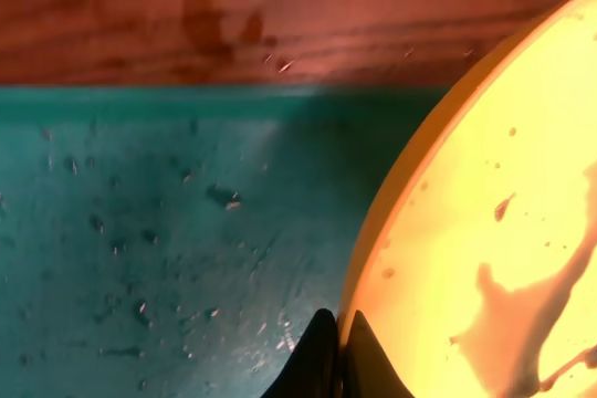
> alignment move for the yellow plate at column 534, row 192? A rough figure will do. Reply in plain English.
About 0.06 meters to the right and 0.03 meters up.
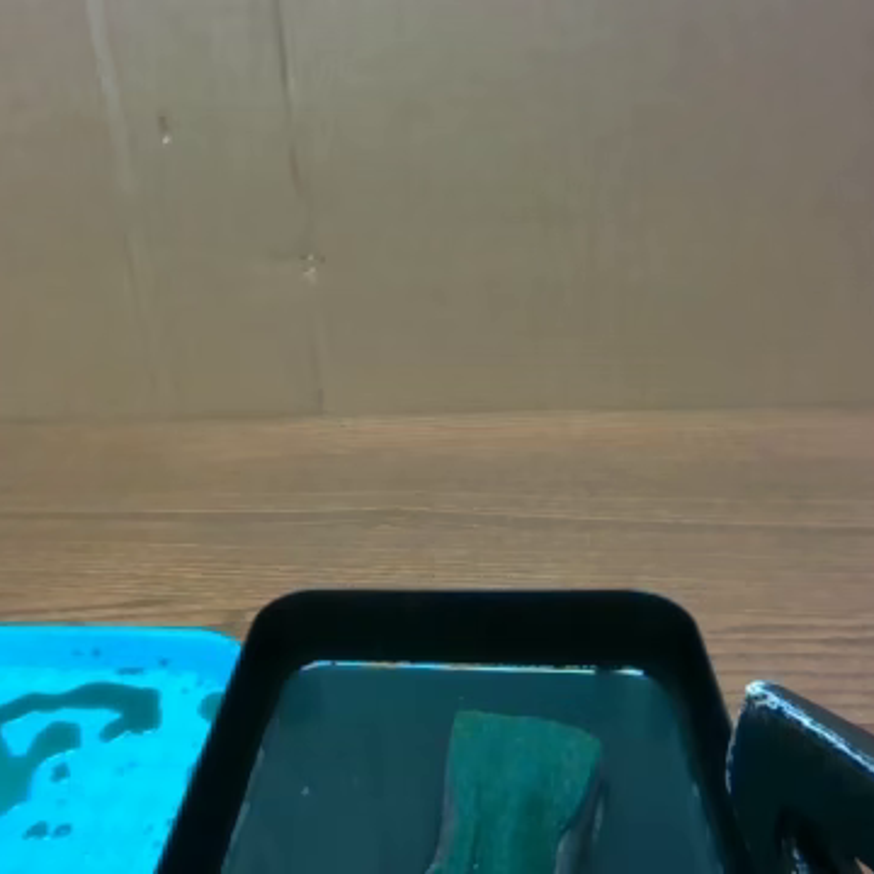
> alignment move for the green sponge at column 520, row 778? A rough figure will do. Reply in plain English.
About 0.07 meters to the right and 0.18 meters down.
